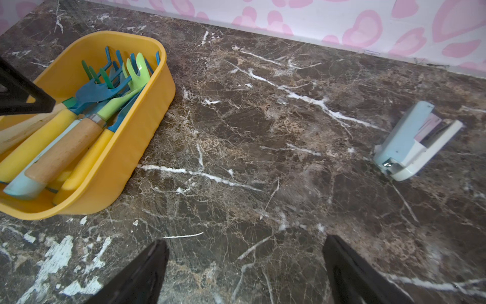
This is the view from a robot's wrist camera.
Question: From where this photo was taken, how far away is the wooden handle located at <44, 170>? A rough figure will do.
Answer: The distance from the camera to the wooden handle located at <44, 170> comes out to 197 millimeters.

Question: From where this photo was taken, how far away is the stapler? A rough figure will do.
Answer: The distance from the camera to the stapler comes out to 199 millimeters.

Question: Work out how long the stapler is. A rough figure will do.
Answer: The physical length of the stapler comes to roughly 95 millimeters.

